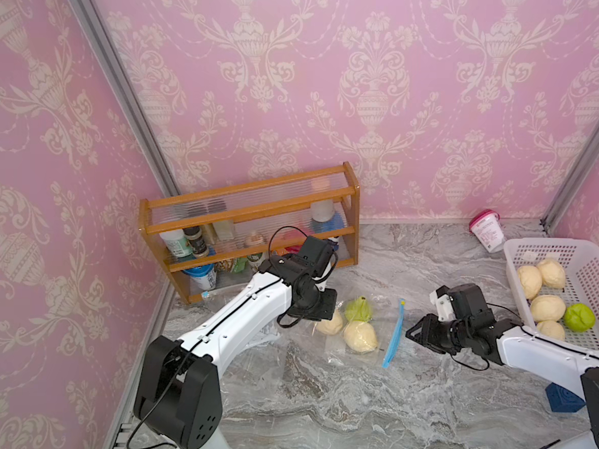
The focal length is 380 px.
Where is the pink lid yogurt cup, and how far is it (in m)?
(485, 223), 1.135 m
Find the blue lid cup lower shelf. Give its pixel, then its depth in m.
(204, 276), 0.977 m
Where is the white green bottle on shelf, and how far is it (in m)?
(176, 242), 0.904 m
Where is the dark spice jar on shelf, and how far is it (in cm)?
(193, 233), 88.7 cm
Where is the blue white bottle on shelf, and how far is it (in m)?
(325, 218), 1.020 m
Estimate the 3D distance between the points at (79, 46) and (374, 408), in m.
1.00
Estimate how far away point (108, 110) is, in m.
0.88
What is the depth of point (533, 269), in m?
1.01
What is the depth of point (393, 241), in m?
1.18
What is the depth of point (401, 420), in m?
0.84
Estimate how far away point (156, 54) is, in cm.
86.1
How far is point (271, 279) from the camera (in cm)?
58.9
